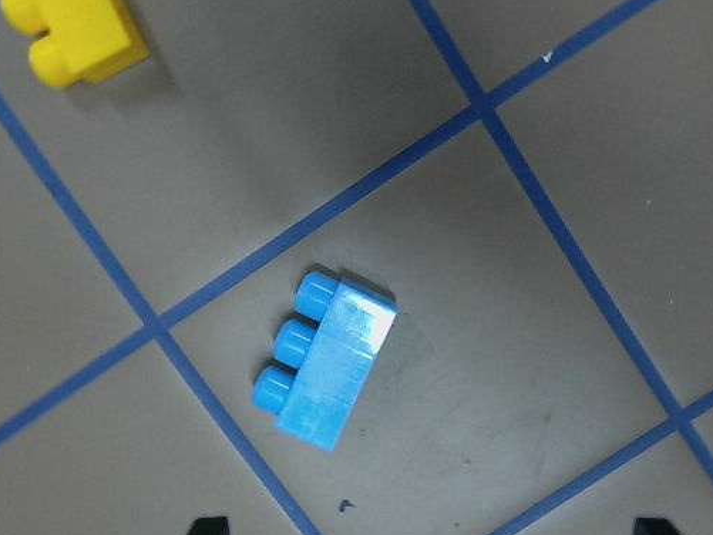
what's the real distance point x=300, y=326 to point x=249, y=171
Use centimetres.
10

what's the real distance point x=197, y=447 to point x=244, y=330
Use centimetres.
8

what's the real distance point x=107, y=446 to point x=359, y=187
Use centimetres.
23

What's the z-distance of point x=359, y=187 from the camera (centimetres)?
40

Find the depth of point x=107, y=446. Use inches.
17

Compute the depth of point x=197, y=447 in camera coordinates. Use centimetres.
42

